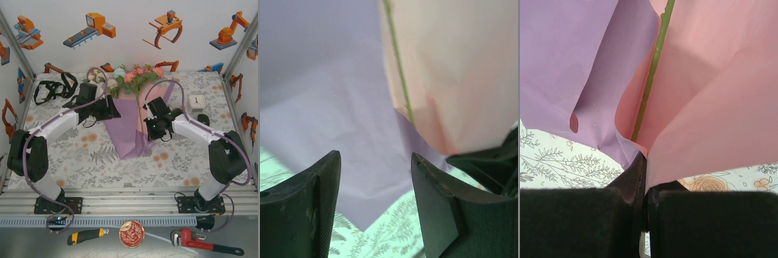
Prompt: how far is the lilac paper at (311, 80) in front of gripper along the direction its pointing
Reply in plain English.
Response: 10.5 cm from the fingertips.

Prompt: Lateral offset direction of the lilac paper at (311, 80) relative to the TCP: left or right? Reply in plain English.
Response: Pretty sure it's left.

